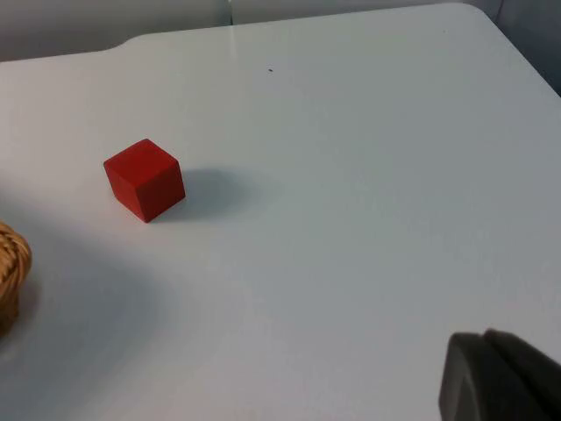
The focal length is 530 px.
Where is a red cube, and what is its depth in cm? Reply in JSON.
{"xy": [143, 173], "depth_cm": 48.1}
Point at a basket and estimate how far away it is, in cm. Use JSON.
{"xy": [14, 247], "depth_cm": 40.6}
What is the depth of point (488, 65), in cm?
67.7
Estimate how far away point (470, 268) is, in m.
0.47
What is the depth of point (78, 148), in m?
0.58
